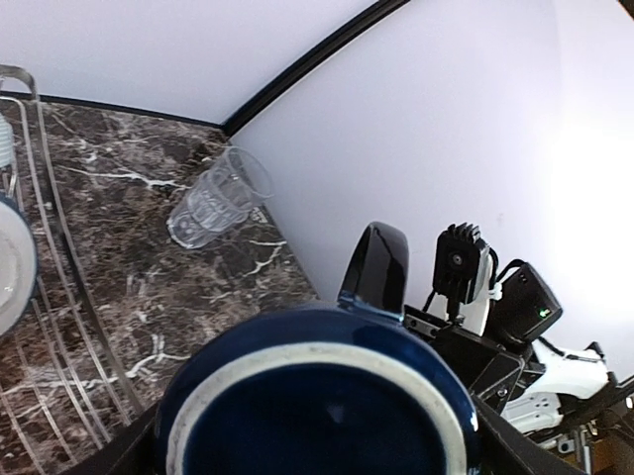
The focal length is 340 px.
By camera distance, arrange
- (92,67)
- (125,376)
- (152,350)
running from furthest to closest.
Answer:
1. (92,67)
2. (152,350)
3. (125,376)

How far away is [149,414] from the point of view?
7.9 centimetres

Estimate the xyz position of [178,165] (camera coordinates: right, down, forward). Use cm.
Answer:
(-21.7, -12.2, 53.3)

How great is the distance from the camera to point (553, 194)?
0.543 m

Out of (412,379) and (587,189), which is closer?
(412,379)

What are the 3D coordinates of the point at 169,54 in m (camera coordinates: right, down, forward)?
(-0.225, -0.299, 0.465)

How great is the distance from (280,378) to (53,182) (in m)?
0.392

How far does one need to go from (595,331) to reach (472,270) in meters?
0.611

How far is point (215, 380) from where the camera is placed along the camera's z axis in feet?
0.216

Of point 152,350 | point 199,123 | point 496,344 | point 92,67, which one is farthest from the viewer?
point 199,123

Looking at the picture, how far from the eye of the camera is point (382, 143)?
0.670 m

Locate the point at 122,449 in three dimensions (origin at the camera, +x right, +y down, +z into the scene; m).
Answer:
(-0.044, 0.050, 0.061)

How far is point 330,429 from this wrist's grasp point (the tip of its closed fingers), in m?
0.021

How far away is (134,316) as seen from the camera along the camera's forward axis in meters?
0.333

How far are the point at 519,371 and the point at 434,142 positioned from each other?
0.533 meters

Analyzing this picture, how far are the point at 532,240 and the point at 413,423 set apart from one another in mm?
655

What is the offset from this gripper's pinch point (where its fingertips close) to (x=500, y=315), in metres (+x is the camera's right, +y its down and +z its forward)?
(0.172, 0.016, 0.179)

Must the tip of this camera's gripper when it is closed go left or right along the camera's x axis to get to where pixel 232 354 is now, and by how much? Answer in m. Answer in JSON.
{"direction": "left", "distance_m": 0.019}

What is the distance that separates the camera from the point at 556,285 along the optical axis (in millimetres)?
559

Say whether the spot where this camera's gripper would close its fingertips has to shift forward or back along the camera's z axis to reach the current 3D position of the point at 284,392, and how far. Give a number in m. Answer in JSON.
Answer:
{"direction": "back", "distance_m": 0.022}

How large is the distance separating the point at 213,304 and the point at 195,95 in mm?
421

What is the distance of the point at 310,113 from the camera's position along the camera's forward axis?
723 millimetres

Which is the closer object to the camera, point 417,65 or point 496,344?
point 496,344

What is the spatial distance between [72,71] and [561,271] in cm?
91.8

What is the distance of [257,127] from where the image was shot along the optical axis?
78.1 cm

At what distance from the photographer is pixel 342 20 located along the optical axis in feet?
2.026
